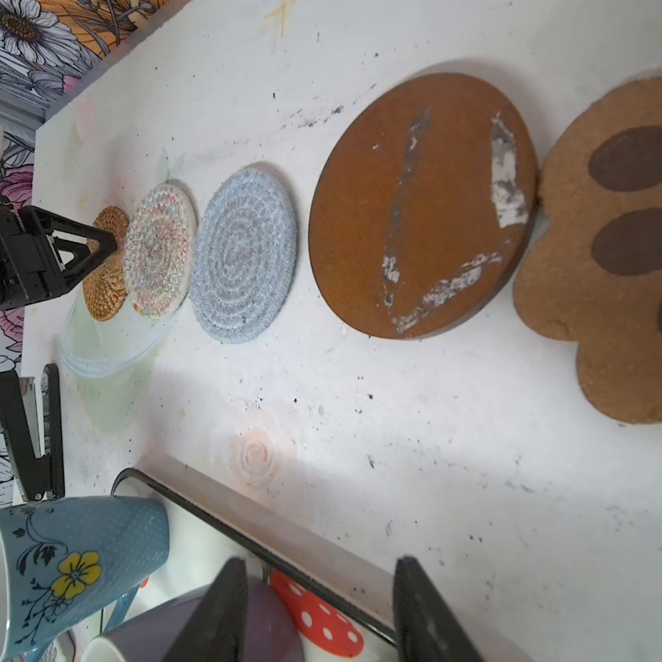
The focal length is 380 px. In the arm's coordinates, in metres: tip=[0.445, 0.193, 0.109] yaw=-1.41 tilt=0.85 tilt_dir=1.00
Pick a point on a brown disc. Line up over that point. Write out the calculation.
Brown disc: at (430, 174)
Spot straight below the gripper: (454, 494)
Error right in the picture: about -0.003 m
Error up in the picture: about 0.129 m
Picture right, in the arm's axes = (cos(yaw), sin(yaw)) = (cos(-1.41), sin(-1.41)) = (0.160, -0.987)
Picture up, in the arm's axes = (-sin(yaw), cos(yaw)) = (0.987, 0.160)
Move = error right * picture right + error up * picture up = -0.003 * (0.160, -0.987) + 0.129 * (0.987, 0.160) = (0.127, 0.024) m
Target = tip + move = (0.445, 0.193) + (0.127, 0.024) = (0.572, 0.217) m
Length of the move = sqrt(0.127^2 + 0.024^2) = 0.129 m
Lined up before the move (within 0.02 m)? 0.129 >= 0.02, so no
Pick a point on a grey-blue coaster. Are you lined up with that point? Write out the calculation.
Grey-blue coaster: at (244, 247)
Spot straight below the gripper: (454, 494)
Error right in the picture: about -0.132 m
Error up in the picture: about 0.128 m
Picture right, in the arm's axes = (cos(yaw), sin(yaw)) = (cos(-1.41), sin(-1.41)) = (0.160, -0.987)
Picture up, in the arm's axes = (-sin(yaw), cos(yaw)) = (0.987, 0.160)
Move = error right * picture right + error up * picture up = -0.132 * (0.160, -0.987) + 0.128 * (0.987, 0.160) = (0.105, 0.151) m
Target = tip + move = (0.445, 0.193) + (0.105, 0.151) = (0.550, 0.344) m
Length of the move = sqrt(0.105^2 + 0.151^2) = 0.184 m
Lined up (within 0.02 m)? 0.184 >= 0.02, so no
